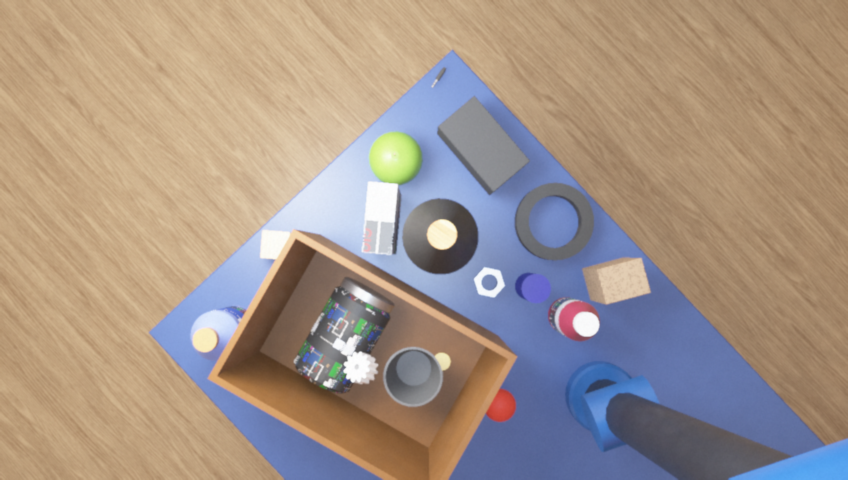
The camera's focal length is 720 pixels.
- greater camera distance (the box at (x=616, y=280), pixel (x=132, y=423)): pixel (x=132, y=423)
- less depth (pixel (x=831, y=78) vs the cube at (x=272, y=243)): cube at (x=272, y=243)
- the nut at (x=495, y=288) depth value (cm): 103.5
